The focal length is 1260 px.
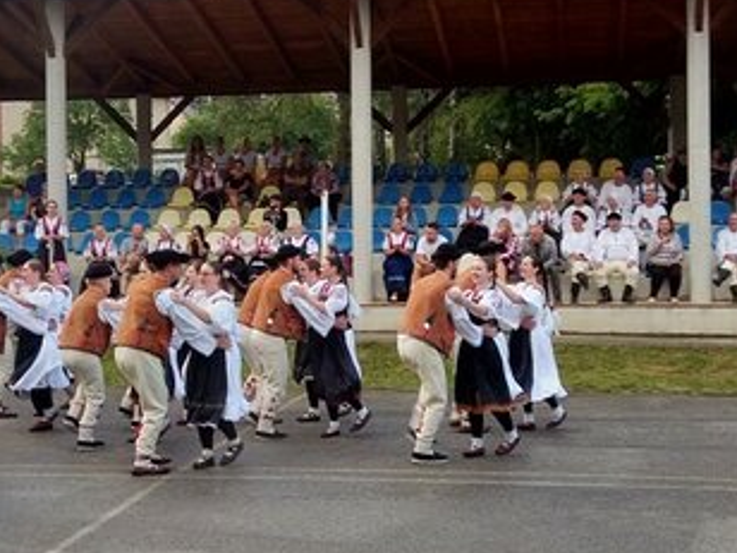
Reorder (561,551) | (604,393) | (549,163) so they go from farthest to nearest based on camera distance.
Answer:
1. (549,163)
2. (604,393)
3. (561,551)

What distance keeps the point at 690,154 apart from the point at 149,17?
1001cm

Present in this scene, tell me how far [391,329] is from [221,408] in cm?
801

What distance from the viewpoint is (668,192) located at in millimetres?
21874

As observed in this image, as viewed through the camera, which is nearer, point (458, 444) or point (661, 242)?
point (458, 444)

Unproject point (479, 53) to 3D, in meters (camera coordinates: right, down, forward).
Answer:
(2.20, -4.38, 24.76)

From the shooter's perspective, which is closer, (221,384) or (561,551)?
(561,551)

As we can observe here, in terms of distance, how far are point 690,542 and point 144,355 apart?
480cm

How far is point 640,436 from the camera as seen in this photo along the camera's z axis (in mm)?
11888

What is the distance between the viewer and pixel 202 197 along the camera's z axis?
24.4 m

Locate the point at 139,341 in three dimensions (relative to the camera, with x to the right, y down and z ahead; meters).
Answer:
(-1.86, 0.53, 10.40)

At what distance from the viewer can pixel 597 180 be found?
22.7 metres

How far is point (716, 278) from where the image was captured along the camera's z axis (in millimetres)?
18797

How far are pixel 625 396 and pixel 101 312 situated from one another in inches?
243

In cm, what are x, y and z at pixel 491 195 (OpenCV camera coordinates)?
(222, -146, 2258)

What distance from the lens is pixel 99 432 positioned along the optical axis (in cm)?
1292

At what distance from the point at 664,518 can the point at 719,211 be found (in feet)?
42.1

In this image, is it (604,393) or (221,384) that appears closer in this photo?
(221,384)

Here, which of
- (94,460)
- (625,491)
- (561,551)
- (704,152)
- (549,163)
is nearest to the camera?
(561,551)

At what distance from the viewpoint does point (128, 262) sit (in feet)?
52.9

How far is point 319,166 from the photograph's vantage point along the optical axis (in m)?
24.5

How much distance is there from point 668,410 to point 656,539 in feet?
19.4

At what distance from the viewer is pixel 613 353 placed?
16.9 metres
